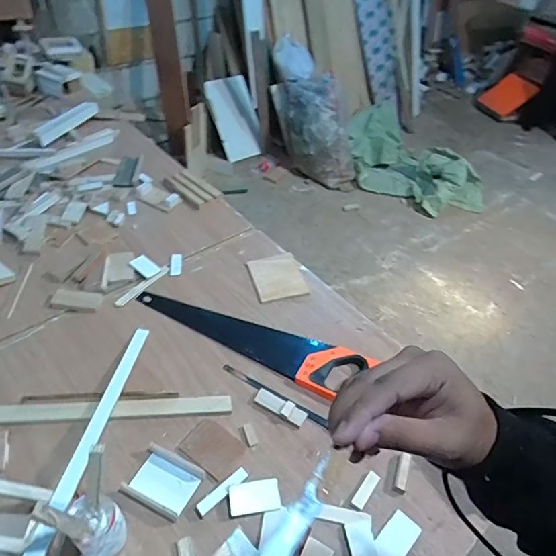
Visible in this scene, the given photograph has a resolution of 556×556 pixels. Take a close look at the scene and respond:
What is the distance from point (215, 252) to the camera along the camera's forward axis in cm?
108.9

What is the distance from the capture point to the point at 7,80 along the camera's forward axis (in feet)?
5.45

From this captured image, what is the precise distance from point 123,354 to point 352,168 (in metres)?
2.18

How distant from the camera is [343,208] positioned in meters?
2.65

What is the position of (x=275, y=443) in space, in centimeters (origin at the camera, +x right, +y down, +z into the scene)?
(-0.4, 28.1, 75.5)

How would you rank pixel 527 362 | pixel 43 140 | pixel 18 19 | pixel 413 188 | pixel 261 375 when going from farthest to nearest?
1. pixel 413 188
2. pixel 18 19
3. pixel 527 362
4. pixel 43 140
5. pixel 261 375

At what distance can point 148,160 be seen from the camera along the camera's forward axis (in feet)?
4.71

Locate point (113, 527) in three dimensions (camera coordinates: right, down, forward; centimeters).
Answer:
(-21.7, 32.9, 58.5)

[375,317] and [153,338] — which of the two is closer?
[153,338]

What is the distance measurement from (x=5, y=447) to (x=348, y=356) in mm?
600

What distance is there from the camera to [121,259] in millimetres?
1031

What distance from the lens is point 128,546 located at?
0.63 m

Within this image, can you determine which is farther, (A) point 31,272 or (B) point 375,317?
(B) point 375,317

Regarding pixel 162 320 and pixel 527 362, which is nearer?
pixel 162 320

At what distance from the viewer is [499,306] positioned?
207.0 cm

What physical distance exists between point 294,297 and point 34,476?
58.4 cm

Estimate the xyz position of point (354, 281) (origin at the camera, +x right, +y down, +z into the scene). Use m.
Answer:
(0.367, 0.014, 2.121)

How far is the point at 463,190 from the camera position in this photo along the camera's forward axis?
8.706 ft

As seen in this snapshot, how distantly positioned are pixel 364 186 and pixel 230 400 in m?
2.18

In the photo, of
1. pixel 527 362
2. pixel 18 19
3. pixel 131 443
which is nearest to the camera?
pixel 131 443

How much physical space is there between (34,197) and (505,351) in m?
1.85

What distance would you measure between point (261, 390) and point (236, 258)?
0.38 m

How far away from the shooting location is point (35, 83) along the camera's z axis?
1.69m
